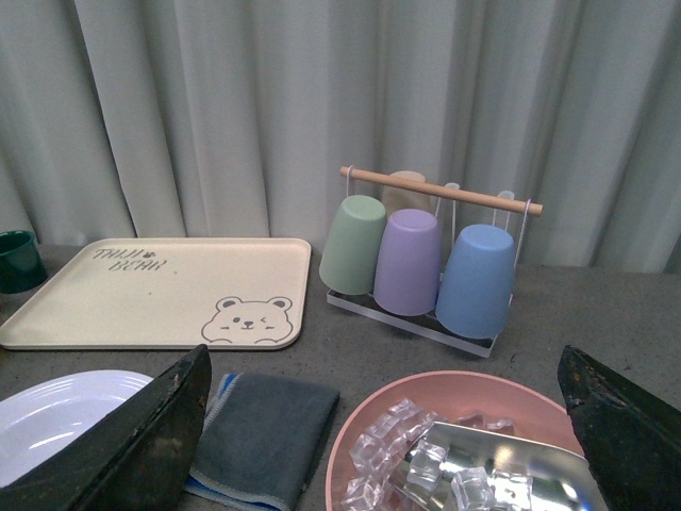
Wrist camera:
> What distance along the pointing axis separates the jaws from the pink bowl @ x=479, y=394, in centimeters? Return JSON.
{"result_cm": 17.1}
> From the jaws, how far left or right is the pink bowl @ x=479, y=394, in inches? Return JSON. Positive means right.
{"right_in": 4.1}
